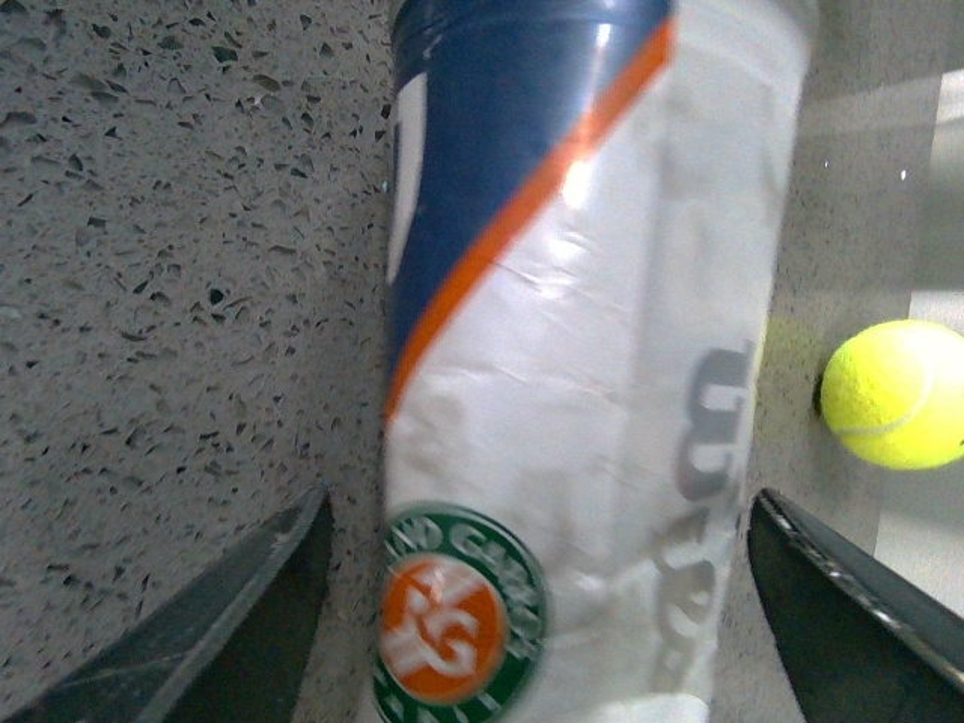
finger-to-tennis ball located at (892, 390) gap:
22.4 cm
